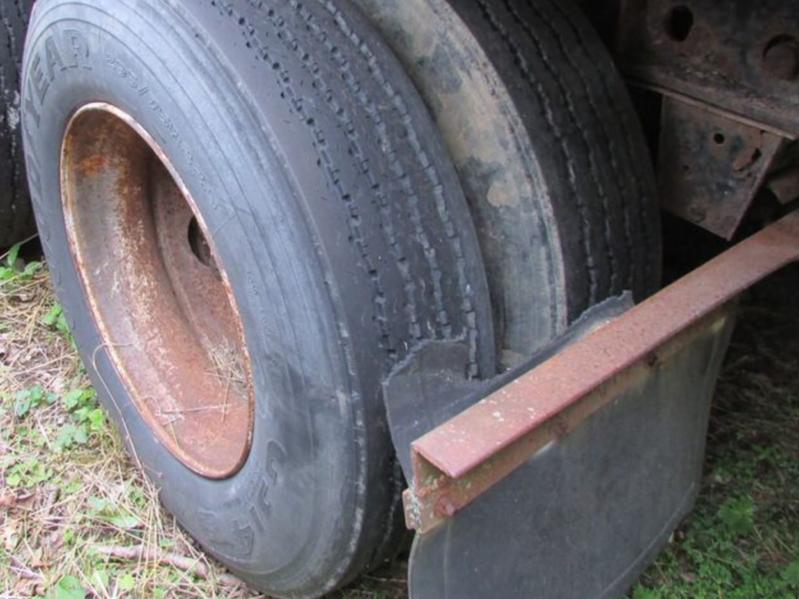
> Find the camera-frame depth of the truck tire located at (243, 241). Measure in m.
1.60 metres
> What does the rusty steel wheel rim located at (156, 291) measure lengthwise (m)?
0.61 metres
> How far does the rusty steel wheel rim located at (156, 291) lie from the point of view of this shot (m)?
2.15 metres
